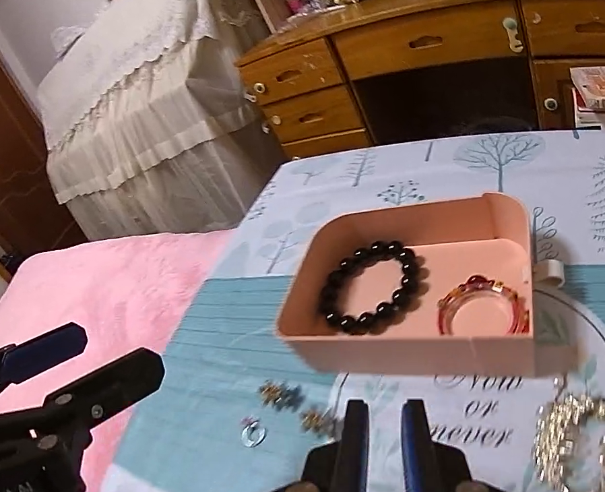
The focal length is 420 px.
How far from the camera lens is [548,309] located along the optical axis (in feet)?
0.81

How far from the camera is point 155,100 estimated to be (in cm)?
135.1

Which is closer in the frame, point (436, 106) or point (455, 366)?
point (455, 366)

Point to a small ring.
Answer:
(252, 431)

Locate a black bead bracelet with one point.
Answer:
(373, 288)

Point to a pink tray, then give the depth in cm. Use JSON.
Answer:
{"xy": [314, 342], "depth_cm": 27.3}

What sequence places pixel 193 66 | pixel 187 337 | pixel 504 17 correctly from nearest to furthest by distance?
pixel 187 337 → pixel 504 17 → pixel 193 66

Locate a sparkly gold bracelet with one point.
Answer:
(603, 444)

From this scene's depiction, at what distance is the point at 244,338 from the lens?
374 mm

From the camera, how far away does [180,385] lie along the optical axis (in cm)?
37.1

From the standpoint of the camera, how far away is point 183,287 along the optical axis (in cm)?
73.9

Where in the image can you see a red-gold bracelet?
(482,305)

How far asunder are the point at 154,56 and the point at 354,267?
1351mm

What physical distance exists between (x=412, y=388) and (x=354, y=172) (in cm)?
30.1

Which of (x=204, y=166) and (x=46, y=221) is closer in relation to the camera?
(x=204, y=166)

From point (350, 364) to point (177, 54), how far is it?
1338 millimetres

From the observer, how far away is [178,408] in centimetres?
35.1

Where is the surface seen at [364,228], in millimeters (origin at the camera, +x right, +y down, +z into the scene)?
(53, -16, 353)

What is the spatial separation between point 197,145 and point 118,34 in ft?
2.19

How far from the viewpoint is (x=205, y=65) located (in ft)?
4.19

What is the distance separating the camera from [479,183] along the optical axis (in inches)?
14.73

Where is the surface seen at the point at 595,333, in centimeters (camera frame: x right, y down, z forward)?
(18.8, 5.3, 21.3)
